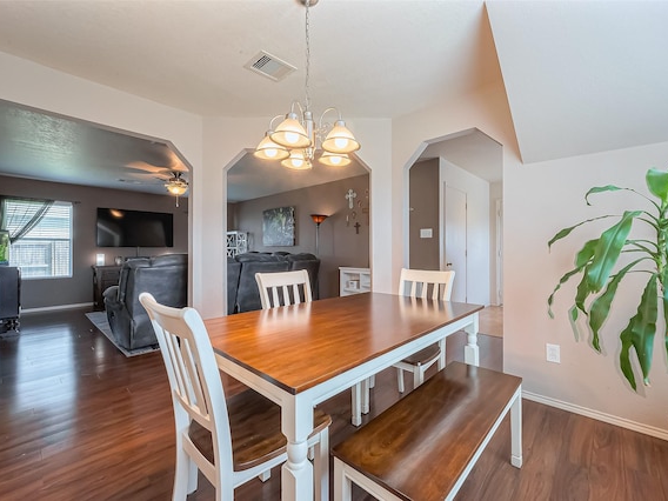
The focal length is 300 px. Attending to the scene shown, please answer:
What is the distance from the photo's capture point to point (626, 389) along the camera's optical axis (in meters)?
1.85

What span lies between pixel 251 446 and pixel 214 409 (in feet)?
0.87

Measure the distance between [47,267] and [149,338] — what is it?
13.8 ft

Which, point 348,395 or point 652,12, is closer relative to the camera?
point 652,12

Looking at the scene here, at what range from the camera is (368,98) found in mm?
2644

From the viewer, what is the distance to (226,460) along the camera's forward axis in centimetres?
93

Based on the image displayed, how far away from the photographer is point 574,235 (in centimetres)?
200

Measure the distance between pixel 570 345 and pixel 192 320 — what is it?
2.40m

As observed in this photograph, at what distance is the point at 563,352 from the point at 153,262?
373 centimetres

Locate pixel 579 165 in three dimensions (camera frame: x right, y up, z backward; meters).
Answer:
(1.66, 0.58, -2.01)

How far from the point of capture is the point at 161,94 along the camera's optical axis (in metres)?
2.66

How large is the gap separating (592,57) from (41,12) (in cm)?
305

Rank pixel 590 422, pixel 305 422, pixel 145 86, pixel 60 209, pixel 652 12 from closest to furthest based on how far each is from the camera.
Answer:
pixel 305 422, pixel 652 12, pixel 590 422, pixel 145 86, pixel 60 209

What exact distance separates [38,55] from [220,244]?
75.5 inches

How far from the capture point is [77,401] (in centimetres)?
217

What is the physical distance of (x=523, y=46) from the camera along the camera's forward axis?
1.63 meters

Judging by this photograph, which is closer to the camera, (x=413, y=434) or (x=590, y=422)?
(x=413, y=434)

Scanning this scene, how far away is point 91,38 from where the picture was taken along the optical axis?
1.91m

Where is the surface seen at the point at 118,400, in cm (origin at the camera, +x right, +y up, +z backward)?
(-158, -110, -219)

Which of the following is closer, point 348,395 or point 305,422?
point 305,422

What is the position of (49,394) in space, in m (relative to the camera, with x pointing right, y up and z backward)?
(-2.14, -1.09, -2.26)

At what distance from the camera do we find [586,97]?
5.66ft

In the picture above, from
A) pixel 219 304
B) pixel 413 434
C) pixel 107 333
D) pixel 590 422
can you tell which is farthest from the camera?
pixel 107 333
